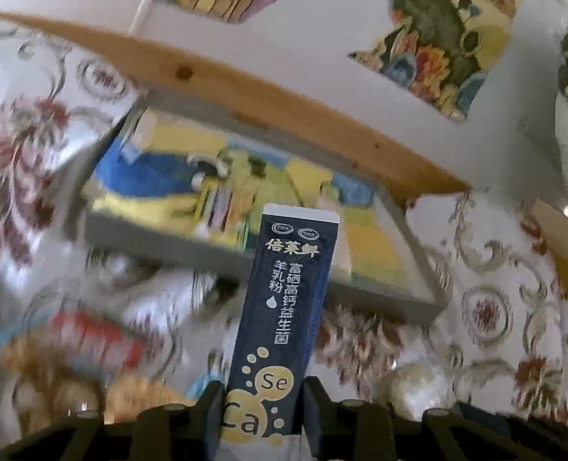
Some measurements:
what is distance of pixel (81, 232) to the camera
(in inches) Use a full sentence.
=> From the viewpoint of this photo, pixel (81, 232) is 11.7 inches away.
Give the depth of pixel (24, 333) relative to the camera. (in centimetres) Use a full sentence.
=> The z-distance from the camera to pixel (24, 333) is 21.1 centimetres.
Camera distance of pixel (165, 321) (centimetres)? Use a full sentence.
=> The camera sees pixel (165, 321) at a depth of 27.6 centimetres.
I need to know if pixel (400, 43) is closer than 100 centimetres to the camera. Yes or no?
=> yes
